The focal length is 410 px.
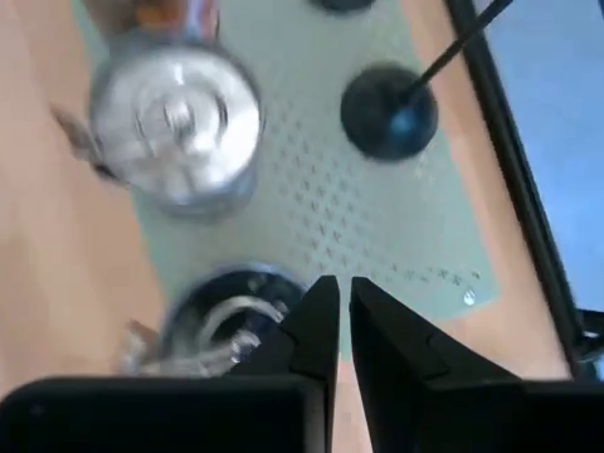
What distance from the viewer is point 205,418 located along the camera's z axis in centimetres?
3.5

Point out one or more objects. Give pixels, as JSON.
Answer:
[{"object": "open silver can", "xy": [224, 316]}]

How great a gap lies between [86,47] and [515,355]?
537 mm

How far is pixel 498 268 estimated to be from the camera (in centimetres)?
44.0

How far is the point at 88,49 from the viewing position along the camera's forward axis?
0.387 metres

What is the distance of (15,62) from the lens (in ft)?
1.239

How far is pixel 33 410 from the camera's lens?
34 millimetres

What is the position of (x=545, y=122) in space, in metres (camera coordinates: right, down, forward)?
(0.900, -0.383, 1.478)

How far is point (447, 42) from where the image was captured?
1.462ft

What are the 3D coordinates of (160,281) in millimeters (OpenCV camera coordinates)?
(-133, 51, 386)

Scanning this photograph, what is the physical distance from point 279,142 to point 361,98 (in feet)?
0.204

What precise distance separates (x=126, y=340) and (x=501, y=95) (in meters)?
0.456

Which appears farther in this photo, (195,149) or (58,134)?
(58,134)

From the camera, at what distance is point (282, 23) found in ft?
0.912

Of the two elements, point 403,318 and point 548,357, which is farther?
point 548,357

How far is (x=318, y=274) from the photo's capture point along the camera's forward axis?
0.273 metres

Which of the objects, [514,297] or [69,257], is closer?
[69,257]

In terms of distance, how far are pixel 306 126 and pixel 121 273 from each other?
0.750ft
